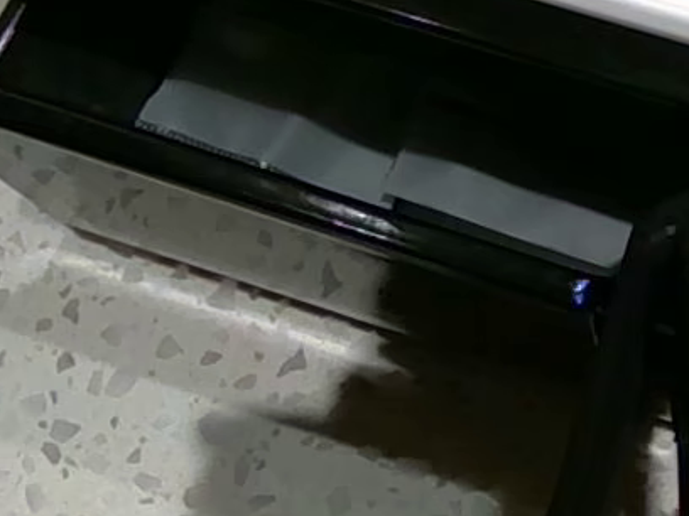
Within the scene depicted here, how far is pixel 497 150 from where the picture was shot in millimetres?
156

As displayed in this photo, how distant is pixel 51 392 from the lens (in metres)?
0.18

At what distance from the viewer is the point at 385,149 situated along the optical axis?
0.525ft

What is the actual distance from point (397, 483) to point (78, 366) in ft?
0.18

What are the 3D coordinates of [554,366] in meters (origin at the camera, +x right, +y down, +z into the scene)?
(0.028, 0.015, 0.145)

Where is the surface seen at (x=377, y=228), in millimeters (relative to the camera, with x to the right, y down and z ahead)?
(4, -3, 124)

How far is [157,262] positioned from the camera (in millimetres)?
189

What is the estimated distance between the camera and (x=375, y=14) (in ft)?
0.40

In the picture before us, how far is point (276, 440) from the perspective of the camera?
175 millimetres

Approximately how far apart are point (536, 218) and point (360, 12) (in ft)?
0.14

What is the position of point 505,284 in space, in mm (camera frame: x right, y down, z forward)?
(18, 3, 120)

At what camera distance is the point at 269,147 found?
16.3cm

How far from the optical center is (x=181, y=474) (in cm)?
17.6

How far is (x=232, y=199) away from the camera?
0.13m
